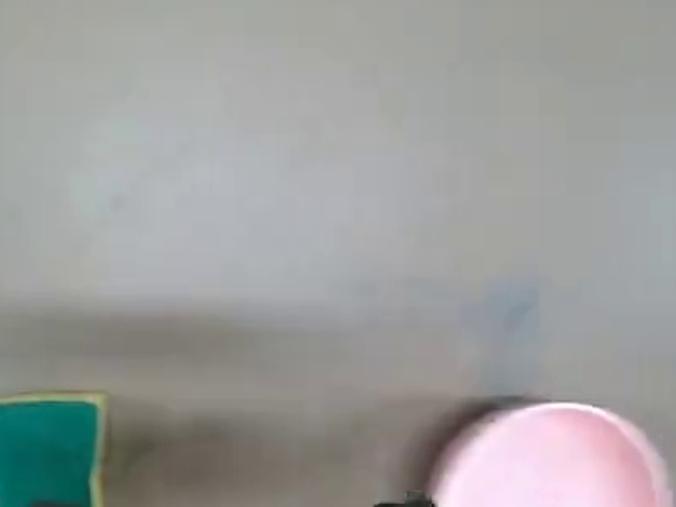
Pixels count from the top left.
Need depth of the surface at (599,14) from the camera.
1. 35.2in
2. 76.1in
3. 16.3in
3
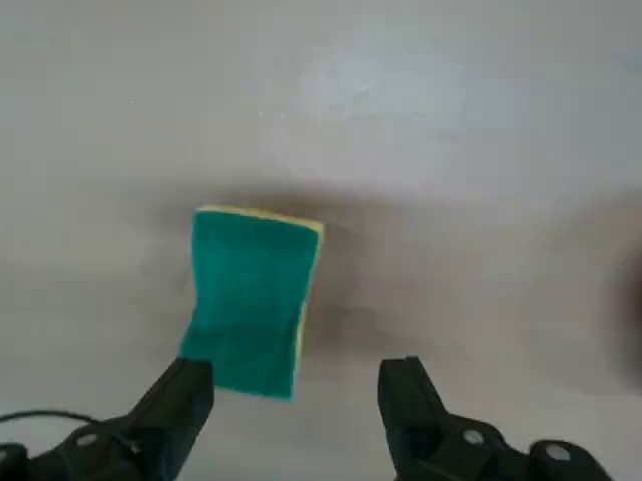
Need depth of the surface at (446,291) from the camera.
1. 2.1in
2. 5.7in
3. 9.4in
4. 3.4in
3
